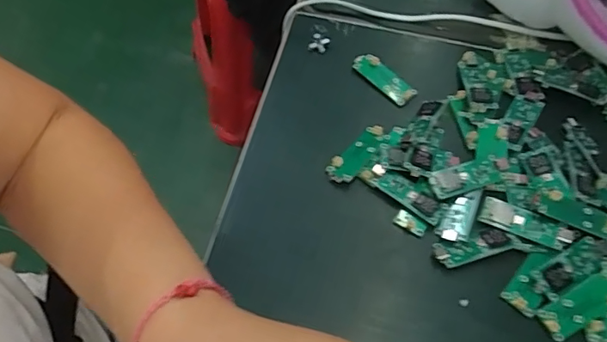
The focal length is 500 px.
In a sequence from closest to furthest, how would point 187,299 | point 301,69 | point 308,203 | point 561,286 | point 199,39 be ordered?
point 187,299
point 561,286
point 308,203
point 301,69
point 199,39

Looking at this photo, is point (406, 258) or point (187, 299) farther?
point (406, 258)

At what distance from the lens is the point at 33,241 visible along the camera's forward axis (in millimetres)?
285

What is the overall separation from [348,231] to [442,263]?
0.06 metres

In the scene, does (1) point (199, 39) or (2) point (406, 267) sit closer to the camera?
(2) point (406, 267)

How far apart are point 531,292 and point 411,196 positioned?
0.09m

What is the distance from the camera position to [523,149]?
0.33m

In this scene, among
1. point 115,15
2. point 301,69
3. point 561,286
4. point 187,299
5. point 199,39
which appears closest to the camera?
point 187,299

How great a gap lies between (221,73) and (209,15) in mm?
126

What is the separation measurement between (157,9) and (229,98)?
1.854 ft

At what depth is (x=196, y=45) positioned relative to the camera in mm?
1211

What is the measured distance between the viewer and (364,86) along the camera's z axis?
0.37 meters

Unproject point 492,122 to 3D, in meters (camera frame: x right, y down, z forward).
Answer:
(0.127, -0.033, 0.337)

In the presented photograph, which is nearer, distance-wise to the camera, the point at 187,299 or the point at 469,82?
the point at 187,299

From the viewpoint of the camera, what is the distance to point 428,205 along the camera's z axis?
1.014ft

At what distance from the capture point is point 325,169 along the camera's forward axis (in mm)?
327

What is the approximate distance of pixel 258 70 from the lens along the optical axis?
1.03m

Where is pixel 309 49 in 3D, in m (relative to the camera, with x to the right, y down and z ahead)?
(0.005, -0.093, 0.382)

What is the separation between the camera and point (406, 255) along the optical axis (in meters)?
0.30

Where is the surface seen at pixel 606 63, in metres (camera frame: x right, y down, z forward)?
(0.215, -0.077, 0.355)

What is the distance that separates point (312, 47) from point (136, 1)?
4.399 feet

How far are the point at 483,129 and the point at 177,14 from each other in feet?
4.36

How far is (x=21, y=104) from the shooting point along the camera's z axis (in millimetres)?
265
